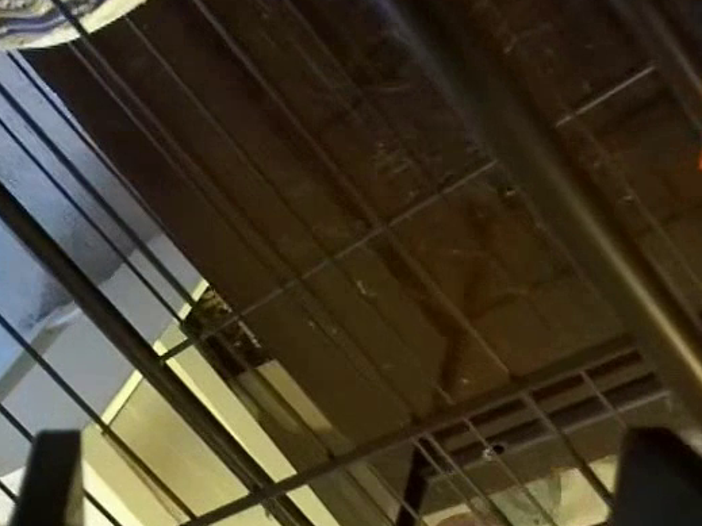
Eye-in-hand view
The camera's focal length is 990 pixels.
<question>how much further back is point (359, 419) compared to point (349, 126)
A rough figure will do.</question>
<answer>It's 12 cm deeper.</answer>
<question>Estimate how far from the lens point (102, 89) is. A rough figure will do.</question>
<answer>Roughly 60 cm.</answer>
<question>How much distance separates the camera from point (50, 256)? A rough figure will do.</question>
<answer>It's about 49 cm away.</answer>
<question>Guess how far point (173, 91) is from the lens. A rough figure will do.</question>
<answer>Approximately 59 cm.</answer>
